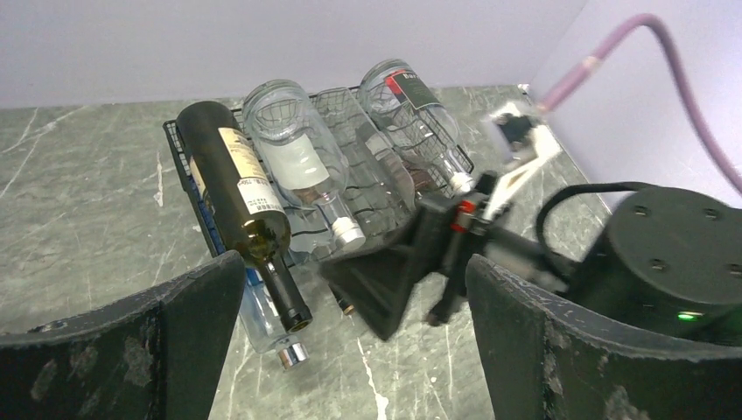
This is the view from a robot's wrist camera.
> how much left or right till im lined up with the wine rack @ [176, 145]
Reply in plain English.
23.2 cm to the left to line up with the wine rack @ [176, 145].
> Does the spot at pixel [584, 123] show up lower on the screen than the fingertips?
No.
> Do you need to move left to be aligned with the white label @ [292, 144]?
yes
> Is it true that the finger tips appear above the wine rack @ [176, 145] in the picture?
No.
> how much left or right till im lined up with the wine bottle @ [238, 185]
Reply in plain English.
Looks like 13.3 cm to the left.
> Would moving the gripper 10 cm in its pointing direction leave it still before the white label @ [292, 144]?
yes
